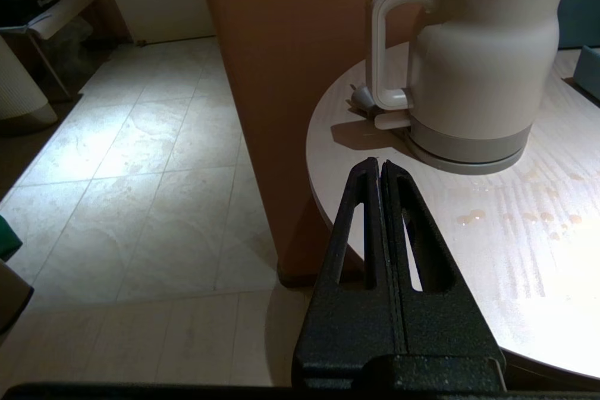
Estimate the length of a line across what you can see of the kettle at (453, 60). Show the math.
Real size ~ 16.3 cm
Edge pixels: (367, 44), (546, 79)
Size in pixels = sqrt((546 - 367)**2 + (79 - 44)**2) = 182 px
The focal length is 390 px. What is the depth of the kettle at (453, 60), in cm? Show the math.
Depth = focal length * real size / size in pixels = 390 * 16.3 / 182 = 34.9 cm
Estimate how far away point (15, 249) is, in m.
0.91
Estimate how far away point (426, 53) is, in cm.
34.9
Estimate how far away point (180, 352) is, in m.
0.79
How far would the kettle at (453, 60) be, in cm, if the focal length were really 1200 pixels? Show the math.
Depth = focal length * real size / size in pixels = 1200 * 16.3 / 182 = 107.5 cm
